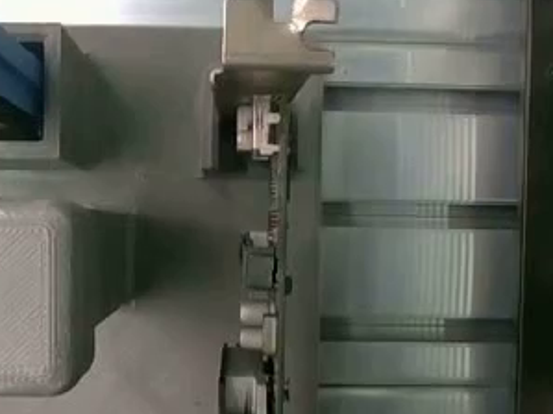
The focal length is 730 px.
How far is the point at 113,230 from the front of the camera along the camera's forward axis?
0.219 m

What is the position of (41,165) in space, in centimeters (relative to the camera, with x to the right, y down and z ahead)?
(-7.2, -1.3, 22.1)

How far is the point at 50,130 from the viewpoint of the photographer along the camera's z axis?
0.655 feet

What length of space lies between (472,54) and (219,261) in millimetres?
112

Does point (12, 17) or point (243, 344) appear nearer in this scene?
point (243, 344)

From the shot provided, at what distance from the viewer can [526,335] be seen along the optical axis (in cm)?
23.9

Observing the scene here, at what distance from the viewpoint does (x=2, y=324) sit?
0.100 metres

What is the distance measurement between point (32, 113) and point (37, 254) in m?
0.109

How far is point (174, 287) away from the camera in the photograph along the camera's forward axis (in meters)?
0.242

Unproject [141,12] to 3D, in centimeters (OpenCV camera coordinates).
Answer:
(-4.6, -6.6, 24.9)

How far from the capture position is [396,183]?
9.99 inches

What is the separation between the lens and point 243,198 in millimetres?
245

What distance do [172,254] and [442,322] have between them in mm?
96

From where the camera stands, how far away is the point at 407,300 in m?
0.253

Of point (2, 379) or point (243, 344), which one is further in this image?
point (243, 344)

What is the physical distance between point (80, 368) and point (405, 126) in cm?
17.3

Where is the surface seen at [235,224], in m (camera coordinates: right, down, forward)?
(-0.014, 0.006, 0.244)

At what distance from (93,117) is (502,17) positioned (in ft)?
0.469

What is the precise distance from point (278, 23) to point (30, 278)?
0.059 metres

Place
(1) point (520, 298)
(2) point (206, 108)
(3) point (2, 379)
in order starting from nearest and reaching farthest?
(3) point (2, 379)
(2) point (206, 108)
(1) point (520, 298)

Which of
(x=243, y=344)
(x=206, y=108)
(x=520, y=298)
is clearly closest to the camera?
(x=243, y=344)

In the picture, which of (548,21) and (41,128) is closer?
(41,128)

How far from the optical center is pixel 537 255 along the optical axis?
9.42 inches
